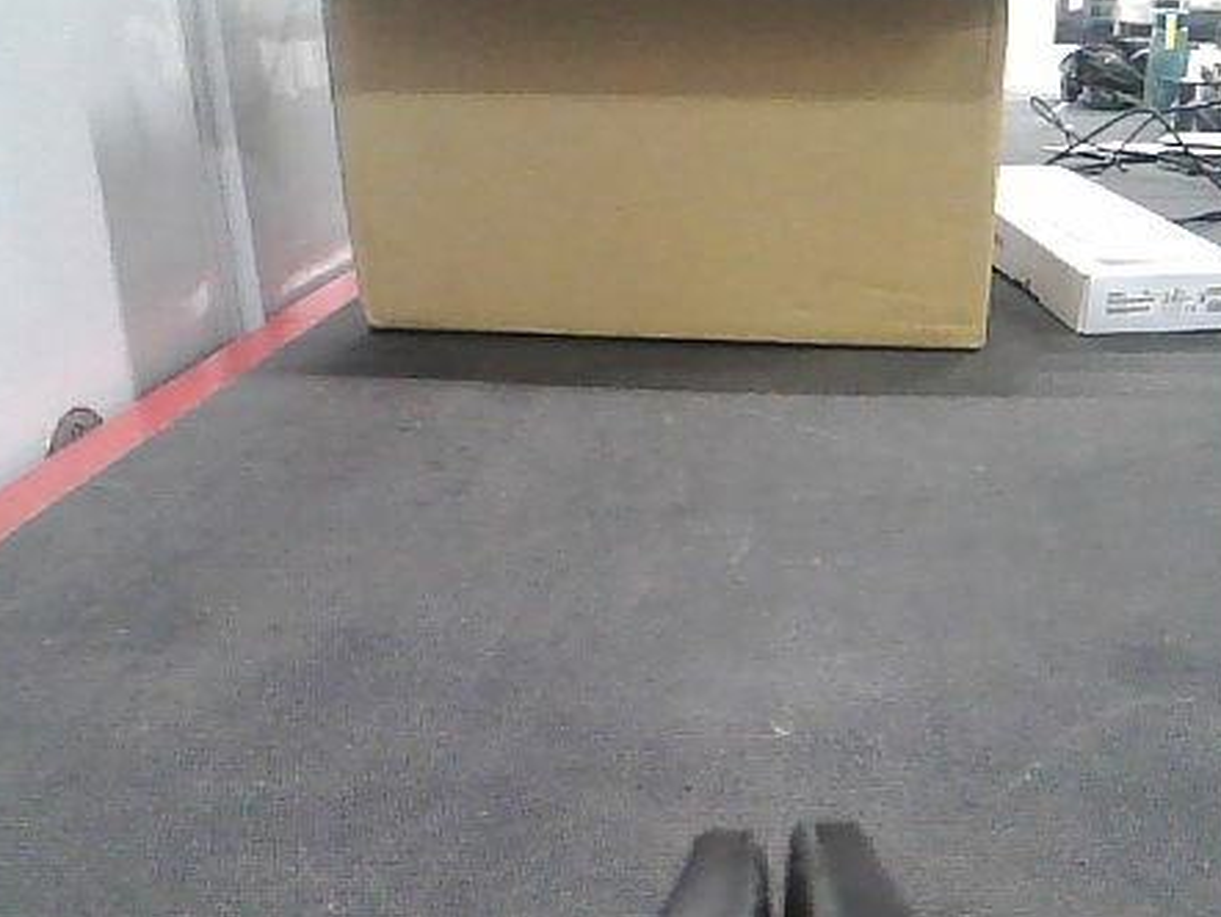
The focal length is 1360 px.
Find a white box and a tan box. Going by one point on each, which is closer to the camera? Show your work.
White box: at (1106, 263), depth ≈ 104.8 cm
Tan box: at (664, 156), depth ≈ 93.7 cm
Depths: 93.7 < 104.8
Closer: tan box
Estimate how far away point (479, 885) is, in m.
0.398
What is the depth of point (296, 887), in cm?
39.7
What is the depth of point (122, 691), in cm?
50.3
